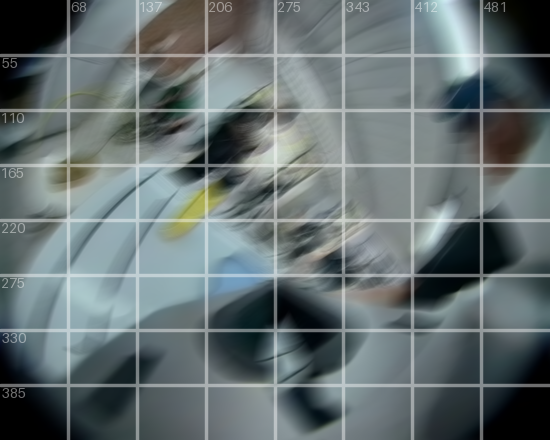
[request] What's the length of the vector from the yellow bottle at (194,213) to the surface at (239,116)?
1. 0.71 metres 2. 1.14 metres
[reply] 2
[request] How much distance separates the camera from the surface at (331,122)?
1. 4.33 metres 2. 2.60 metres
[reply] 2
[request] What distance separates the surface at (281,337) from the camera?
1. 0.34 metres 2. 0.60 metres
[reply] 1
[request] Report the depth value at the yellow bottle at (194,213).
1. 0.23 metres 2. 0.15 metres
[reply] 1
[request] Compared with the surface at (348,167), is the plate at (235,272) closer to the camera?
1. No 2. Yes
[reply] 2
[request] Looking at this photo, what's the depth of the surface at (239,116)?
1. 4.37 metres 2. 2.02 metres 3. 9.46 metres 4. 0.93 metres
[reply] 4
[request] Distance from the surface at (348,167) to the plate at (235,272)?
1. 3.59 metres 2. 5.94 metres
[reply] 1
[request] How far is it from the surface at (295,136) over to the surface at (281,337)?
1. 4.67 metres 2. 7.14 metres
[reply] 1
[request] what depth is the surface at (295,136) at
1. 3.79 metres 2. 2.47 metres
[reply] 1
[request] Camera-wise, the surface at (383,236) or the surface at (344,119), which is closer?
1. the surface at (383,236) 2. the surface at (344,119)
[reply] 2
